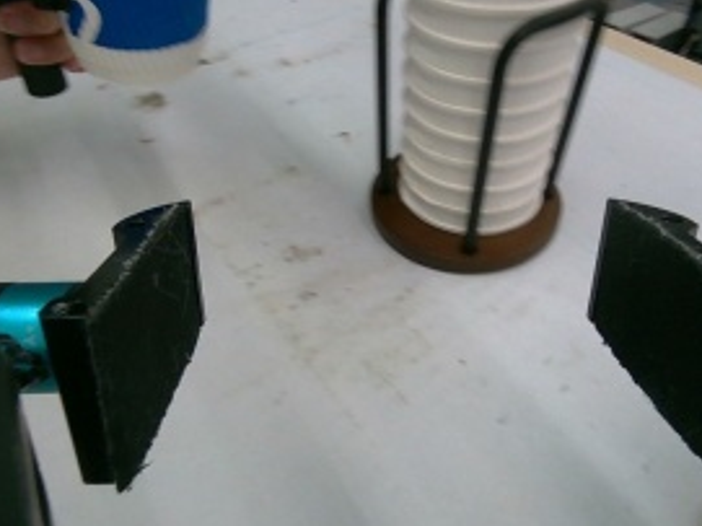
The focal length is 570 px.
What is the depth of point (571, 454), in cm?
22.1
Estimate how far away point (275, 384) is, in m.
0.248
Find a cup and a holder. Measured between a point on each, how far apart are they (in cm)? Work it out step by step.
Cup: pixel (135, 14), depth ≈ 21.7 cm
Holder: pixel (472, 252), depth ≈ 28.4 cm
Difference in the image plane ≈ 17.1 cm
Depth difference = 28.4 − 21.7 = 6.7 cm
Distance = √(difference in the image plane² + depth difference²) = √(17.1² + 6.7²) = 18.4 cm
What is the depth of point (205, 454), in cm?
22.7
